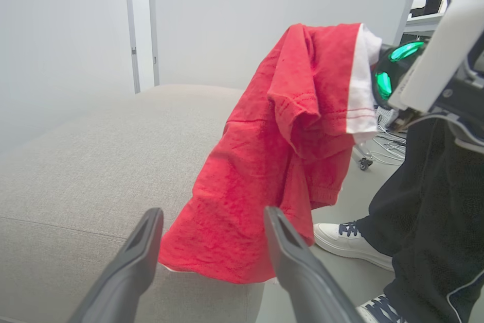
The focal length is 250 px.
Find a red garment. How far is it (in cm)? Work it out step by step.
Pixel: (278, 161)
Opposite edges: (216, 278), (357, 23)
Size in the image = sqrt((357 - 216)^2 + (278 - 23)^2) = 291 px
Real size ≈ 23.7 cm
Distance = focal length * real size / size in the image = 250 * 23.7 / 291 = 20.4 cm
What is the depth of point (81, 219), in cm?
33.9
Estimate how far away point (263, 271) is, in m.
0.246
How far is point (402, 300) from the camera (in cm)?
50.8
